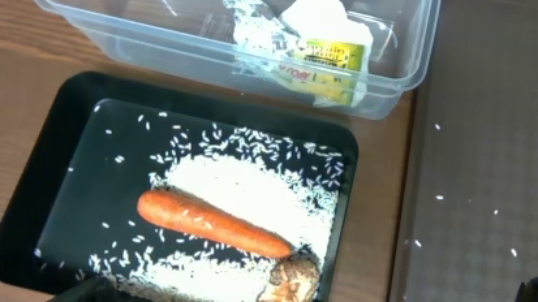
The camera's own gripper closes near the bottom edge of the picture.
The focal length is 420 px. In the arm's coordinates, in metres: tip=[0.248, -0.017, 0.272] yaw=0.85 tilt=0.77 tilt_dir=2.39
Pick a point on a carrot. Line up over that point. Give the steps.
Carrot: at (177, 211)
Going straight down, the gripper lands at: (309, 291)
Offset right in the picture: about -0.111 m
Offset up in the picture: about 0.062 m
Picture right, in the arm's axes = (cos(yaw), sin(yaw)) = (cos(0.85), sin(0.85)) = (0.660, 0.751)
Picture up, in the arm's axes = (-sin(yaw), cos(yaw)) = (-0.751, 0.660)
Move = offset right * picture right + offset up * picture up = -0.111 * (0.660, 0.751) + 0.062 * (-0.751, 0.660) = (-0.120, -0.042) m
Goal = tip + move = (0.248, -0.017) + (-0.120, -0.042) = (0.128, -0.059) m
Distance to move = sqrt((-0.120)^2 + (-0.042)^2) = 0.127 m
Lined up before moving (within 0.02 m)? 0.127 >= 0.02, so no
